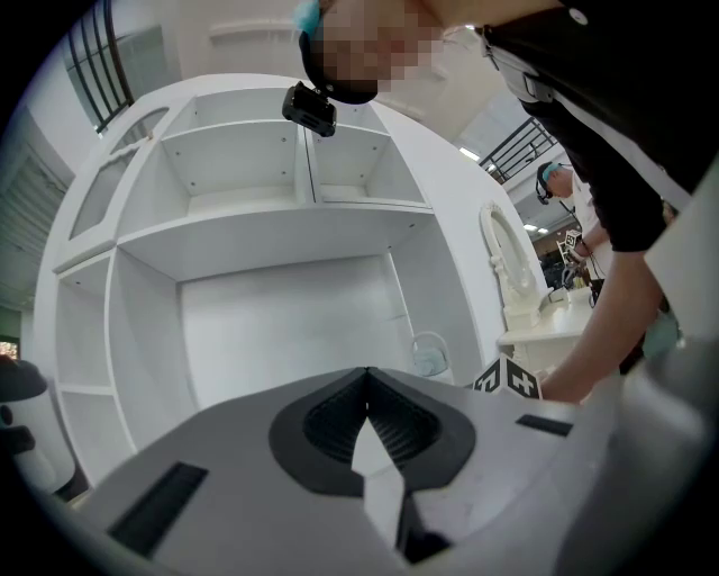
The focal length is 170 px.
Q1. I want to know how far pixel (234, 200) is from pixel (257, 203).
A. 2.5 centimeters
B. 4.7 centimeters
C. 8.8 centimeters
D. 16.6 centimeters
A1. C. 8.8 centimeters

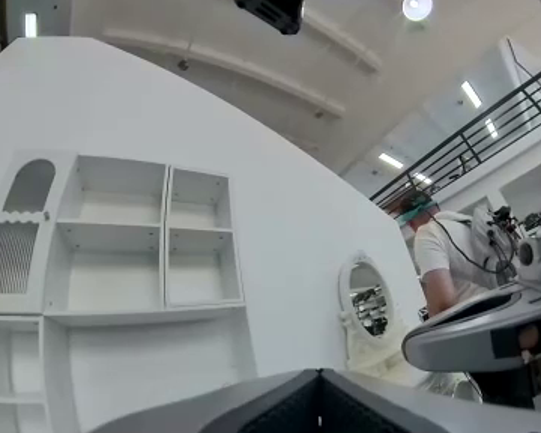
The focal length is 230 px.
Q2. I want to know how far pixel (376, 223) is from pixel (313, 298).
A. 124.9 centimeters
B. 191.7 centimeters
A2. A. 124.9 centimeters

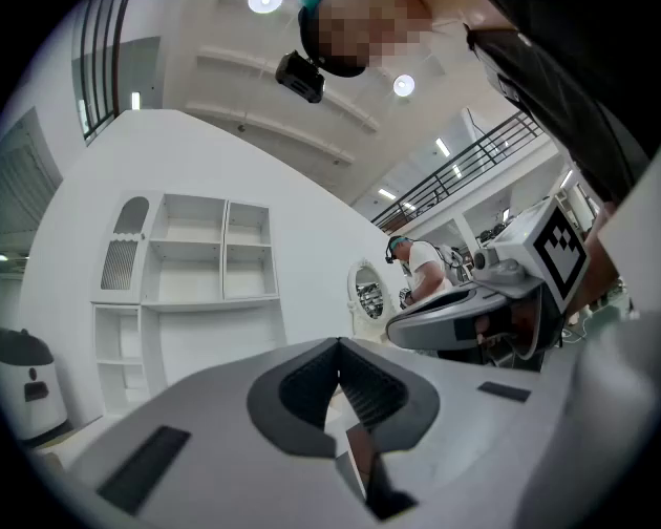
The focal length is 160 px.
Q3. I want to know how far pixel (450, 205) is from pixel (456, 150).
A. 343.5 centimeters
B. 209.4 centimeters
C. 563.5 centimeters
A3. A. 343.5 centimeters

